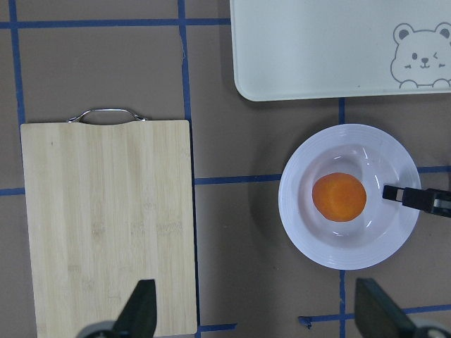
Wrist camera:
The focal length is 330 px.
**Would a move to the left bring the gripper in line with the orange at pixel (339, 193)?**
Nope.

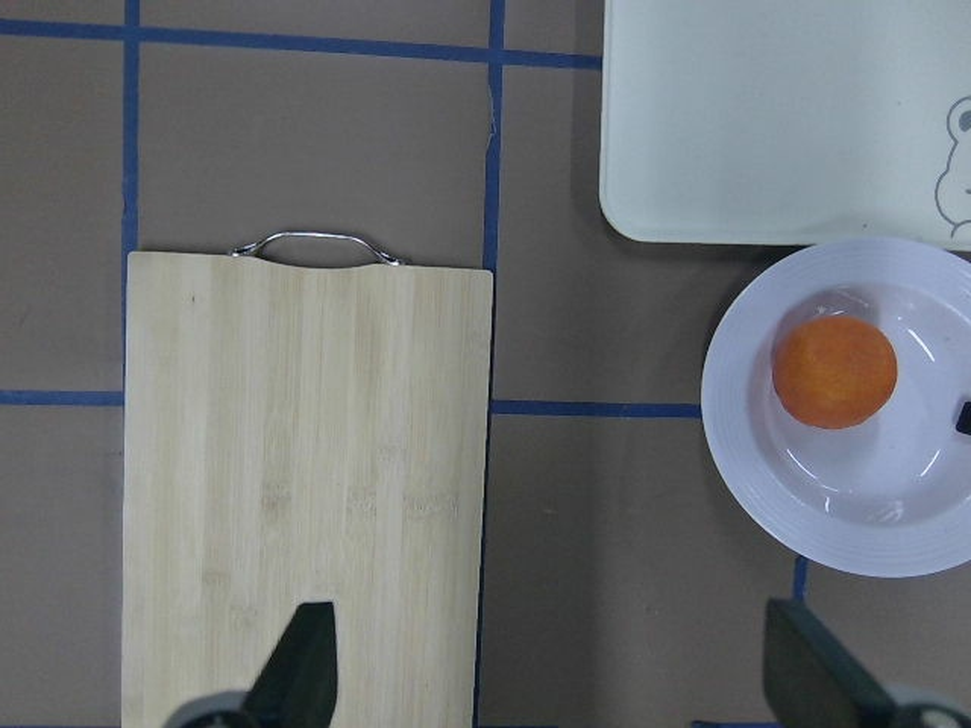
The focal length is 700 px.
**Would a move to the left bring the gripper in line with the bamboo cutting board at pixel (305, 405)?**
Yep.

